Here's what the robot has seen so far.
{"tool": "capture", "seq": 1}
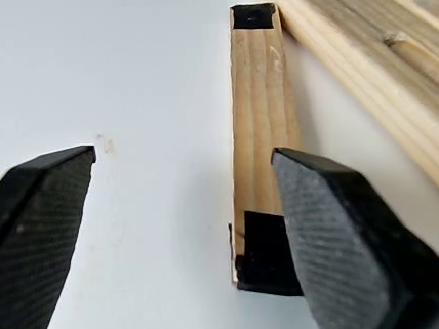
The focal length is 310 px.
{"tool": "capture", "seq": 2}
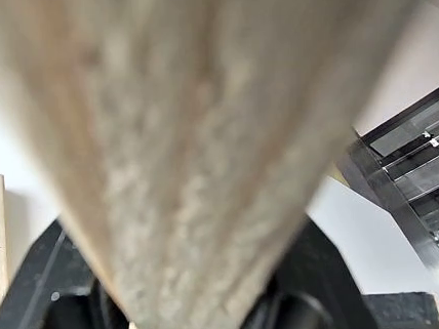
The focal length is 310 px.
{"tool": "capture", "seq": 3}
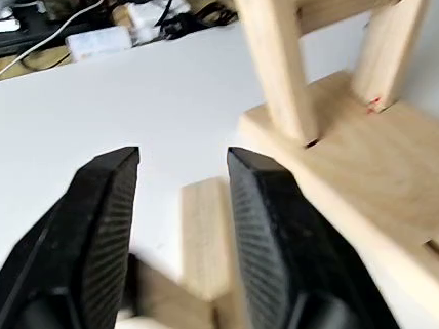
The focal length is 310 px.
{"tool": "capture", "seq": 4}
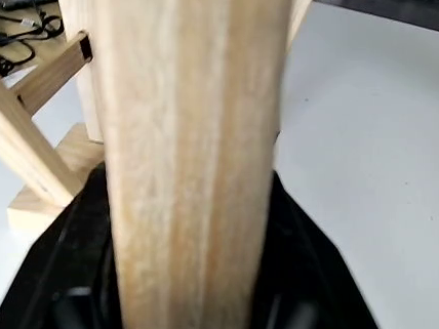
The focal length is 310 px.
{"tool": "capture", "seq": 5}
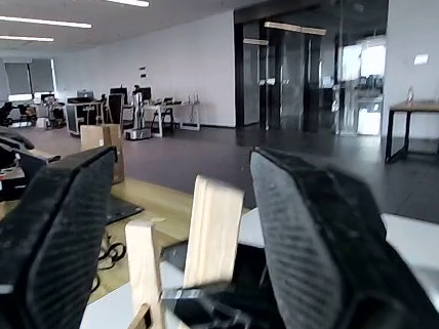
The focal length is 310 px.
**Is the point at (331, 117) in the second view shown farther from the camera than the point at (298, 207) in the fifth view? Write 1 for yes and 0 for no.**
0

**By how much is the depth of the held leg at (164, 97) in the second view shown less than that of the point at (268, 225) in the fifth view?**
5.0 cm

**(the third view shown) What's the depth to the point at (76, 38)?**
41.2 cm

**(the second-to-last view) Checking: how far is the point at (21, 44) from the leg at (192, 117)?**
70.5 cm

